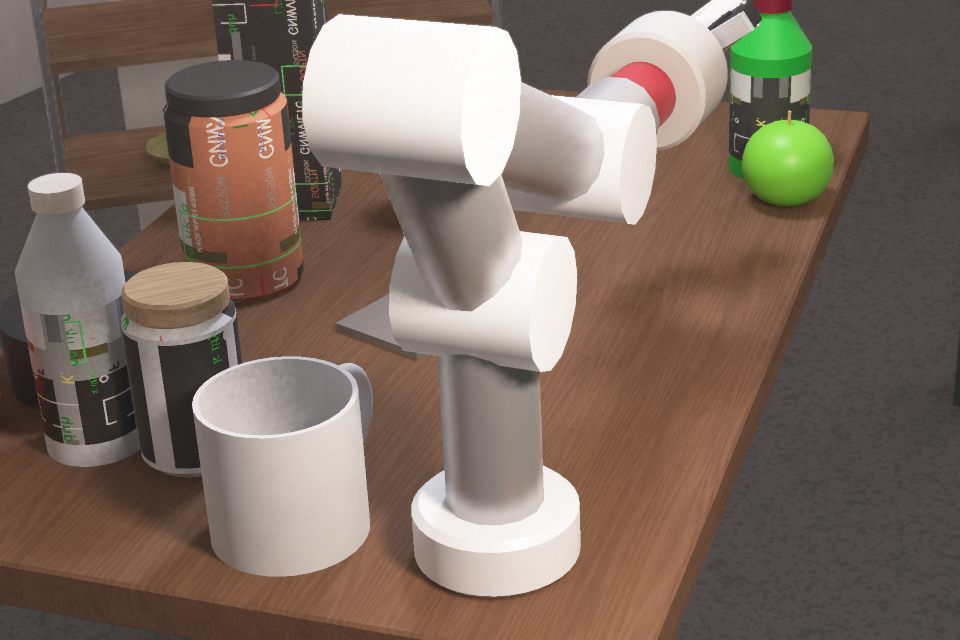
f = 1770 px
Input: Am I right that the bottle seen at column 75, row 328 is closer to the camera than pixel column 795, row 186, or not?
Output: Yes.
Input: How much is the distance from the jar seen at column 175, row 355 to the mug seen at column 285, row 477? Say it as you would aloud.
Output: Twelve centimetres.
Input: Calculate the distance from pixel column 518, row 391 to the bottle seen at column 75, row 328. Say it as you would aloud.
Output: Twenty-eight centimetres.
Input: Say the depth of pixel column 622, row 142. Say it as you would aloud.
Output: Ninety-six centimetres.
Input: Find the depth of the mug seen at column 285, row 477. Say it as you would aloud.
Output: Ninety-two centimetres.
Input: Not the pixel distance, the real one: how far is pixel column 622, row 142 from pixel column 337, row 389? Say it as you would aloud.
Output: Twenty-one centimetres.
